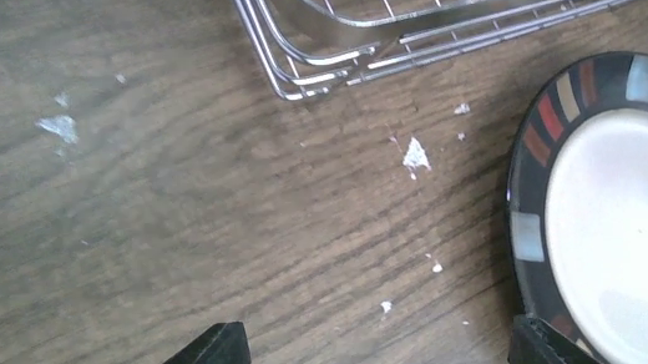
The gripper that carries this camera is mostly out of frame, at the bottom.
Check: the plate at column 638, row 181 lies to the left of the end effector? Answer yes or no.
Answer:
No.
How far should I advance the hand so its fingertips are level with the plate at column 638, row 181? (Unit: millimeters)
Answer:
189 mm.
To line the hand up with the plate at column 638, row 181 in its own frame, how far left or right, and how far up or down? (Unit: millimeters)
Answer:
Right: 156 mm, down: 55 mm.
